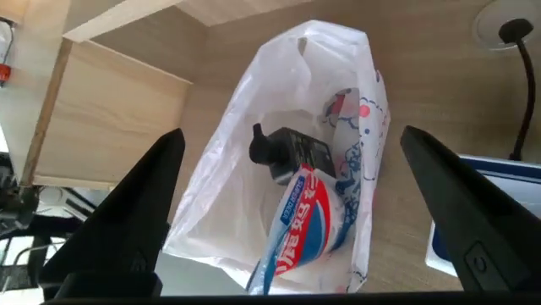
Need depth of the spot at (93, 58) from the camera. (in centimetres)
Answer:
52.6 centimetres.
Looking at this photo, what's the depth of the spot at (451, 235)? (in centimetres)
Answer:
8.8 centimetres.
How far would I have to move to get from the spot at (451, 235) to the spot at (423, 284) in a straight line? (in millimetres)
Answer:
238 millimetres.
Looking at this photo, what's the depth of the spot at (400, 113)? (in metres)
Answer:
0.332 metres.
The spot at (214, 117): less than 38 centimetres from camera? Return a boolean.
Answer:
False
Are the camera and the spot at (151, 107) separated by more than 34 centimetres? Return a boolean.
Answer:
True
